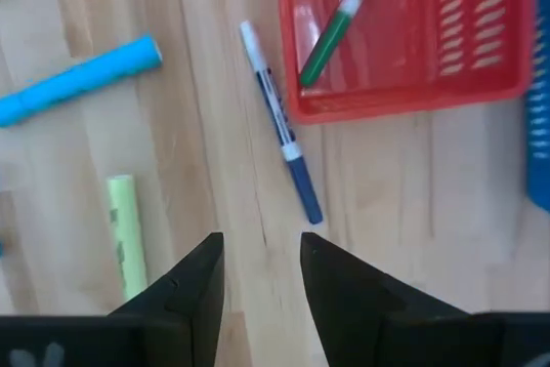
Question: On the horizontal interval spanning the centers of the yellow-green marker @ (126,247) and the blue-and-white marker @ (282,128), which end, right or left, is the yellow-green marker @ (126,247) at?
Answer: left

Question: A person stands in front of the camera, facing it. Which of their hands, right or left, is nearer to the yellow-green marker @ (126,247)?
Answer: right

